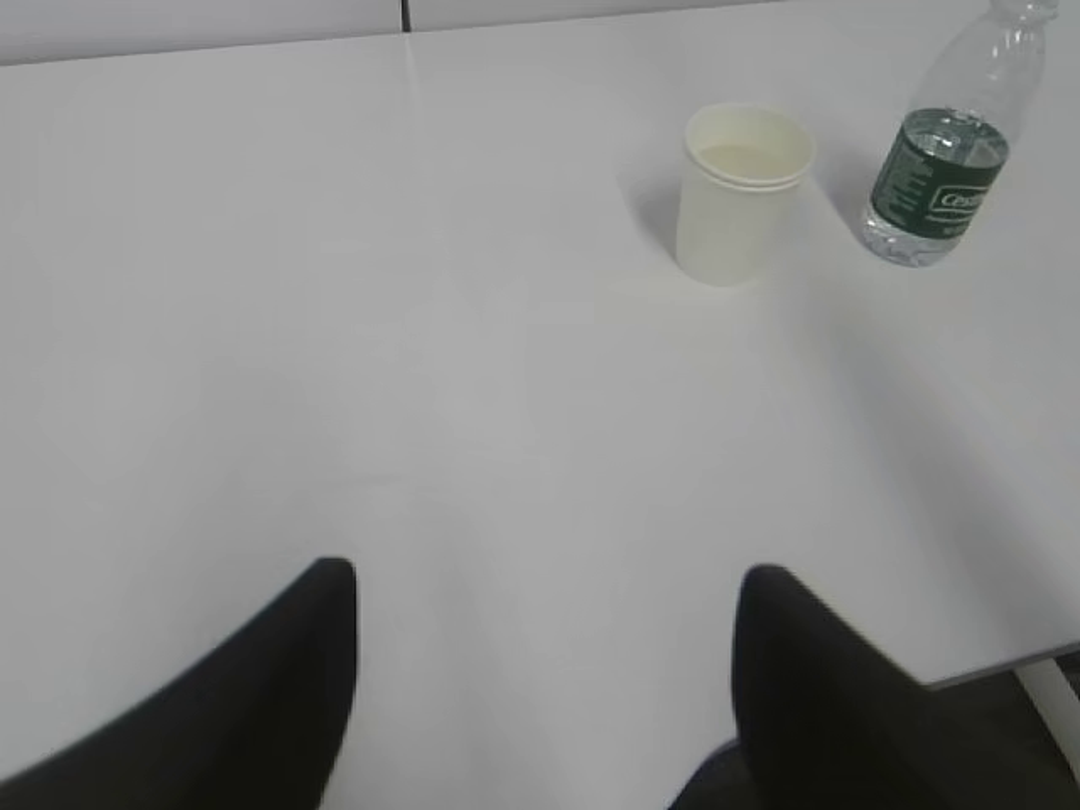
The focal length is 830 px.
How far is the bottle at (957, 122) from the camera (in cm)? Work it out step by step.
Physical span ≈ 5.6 cm
Edge pixels: (915, 101), (1010, 149)
Span in the image = sqrt((1010 - 915)^2 + (149 - 101)^2) = 106 px
Distance = focal length * physical span / span in the image = 830 * 5.6 / 106 = 43.8 cm
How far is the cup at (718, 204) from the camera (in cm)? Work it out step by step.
Physical span ≈ 9.9 cm
Edge pixels: (684, 270), (767, 110)
Span in the image = sqrt((767 - 684)^2 + (270 - 110)^2) = 180 px
Distance = focal length * physical span / span in the image = 830 * 9.9 / 180 = 45.6 cm
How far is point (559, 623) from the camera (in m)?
0.35
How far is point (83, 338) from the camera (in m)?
0.44
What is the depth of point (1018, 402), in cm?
44.5
